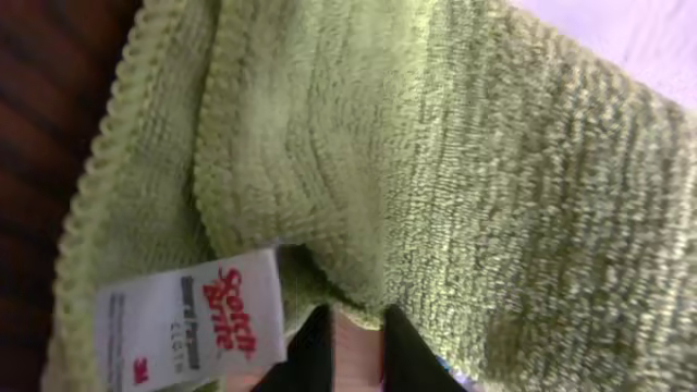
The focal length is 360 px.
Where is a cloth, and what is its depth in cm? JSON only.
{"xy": [436, 143], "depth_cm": 10.6}
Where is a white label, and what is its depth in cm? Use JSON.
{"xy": [191, 320], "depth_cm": 6.6}
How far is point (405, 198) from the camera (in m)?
0.11
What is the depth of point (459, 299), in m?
0.10
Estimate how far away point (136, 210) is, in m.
0.07
